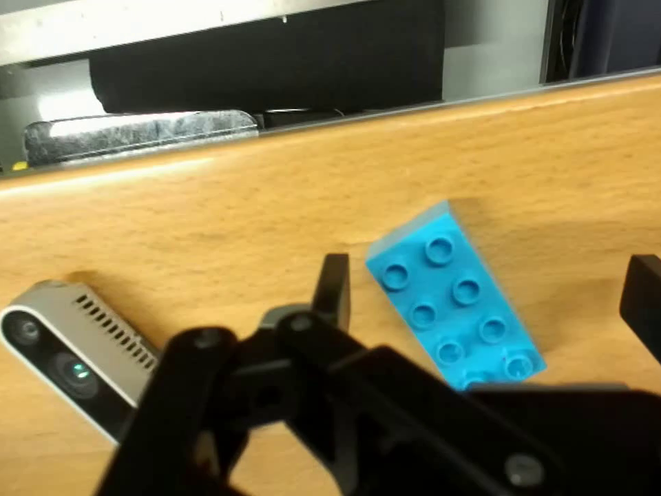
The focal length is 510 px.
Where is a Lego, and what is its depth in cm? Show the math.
Pixel: (454, 304)
Opposite edges: (414, 334), (496, 283)
Apparent size = sqrt((496 - 414)**2 + (334 - 283)**2) = 97 px
Physical size ~ 3.4 cm
Depth = focal length * physical size / apparent size = 510 * 3.4 / 97 = 17.9 cm
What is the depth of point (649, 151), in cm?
16.9
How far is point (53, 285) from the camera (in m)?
0.194
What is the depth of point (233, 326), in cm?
20.4
